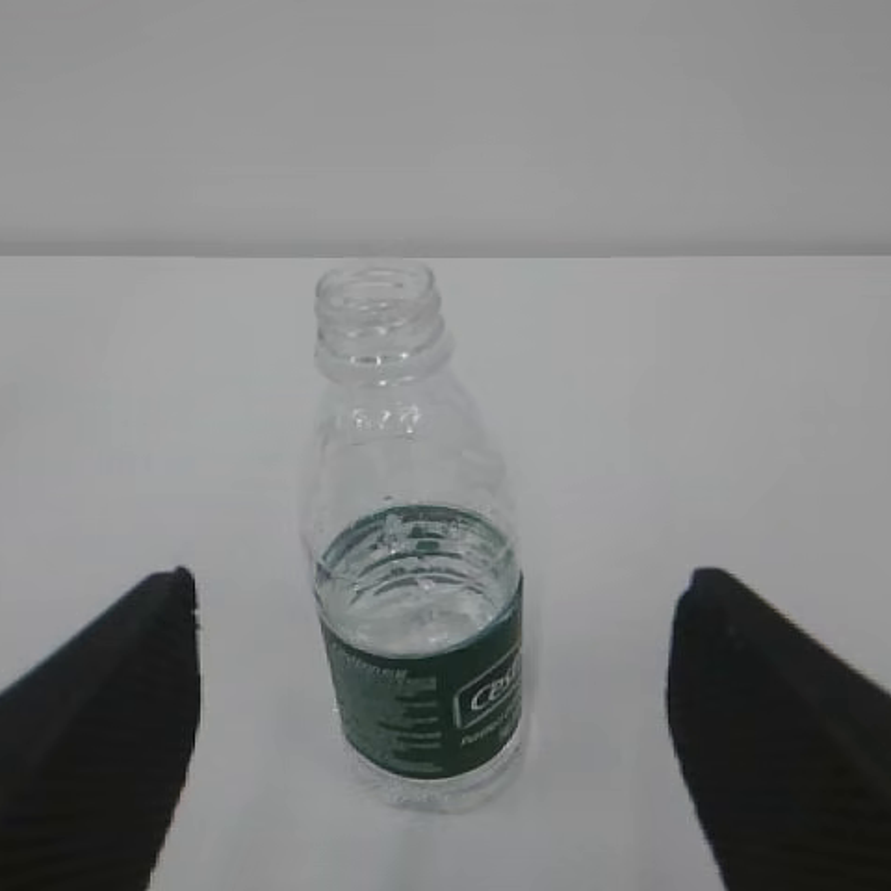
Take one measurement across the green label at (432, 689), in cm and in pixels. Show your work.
Real span ≈ 5.2 cm
Opposite edges: (340, 709), (518, 672)
Apparent span = √((518 − 340)² + (709 − 672)²) = 182 px
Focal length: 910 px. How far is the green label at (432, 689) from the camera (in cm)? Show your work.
Distance from the camera = focal length × real span / apparent span = 910 × 5.2 / 182 = 26.0 cm
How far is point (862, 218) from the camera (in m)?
0.56
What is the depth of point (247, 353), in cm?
51.1
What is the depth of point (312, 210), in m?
0.60
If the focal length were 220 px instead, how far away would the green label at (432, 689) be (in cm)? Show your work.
Distance from the camera = focal length × real span / apparent span = 220 × 5.2 / 182 = 6.3 cm
